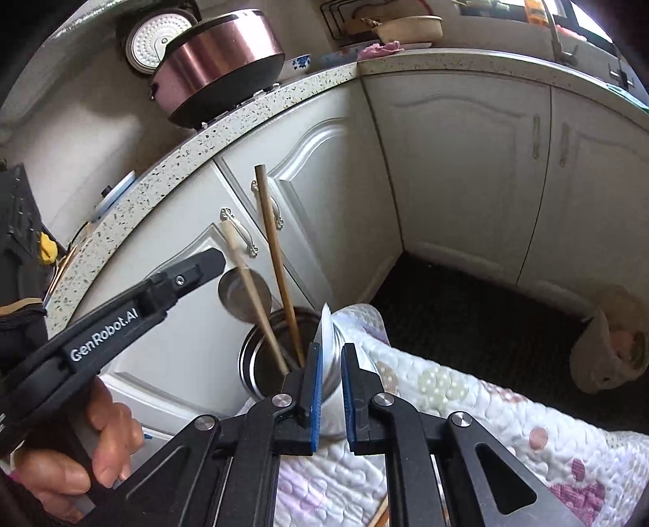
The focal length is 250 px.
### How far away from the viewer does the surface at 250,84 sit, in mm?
351

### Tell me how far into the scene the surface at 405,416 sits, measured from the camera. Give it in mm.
68

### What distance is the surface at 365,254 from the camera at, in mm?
744

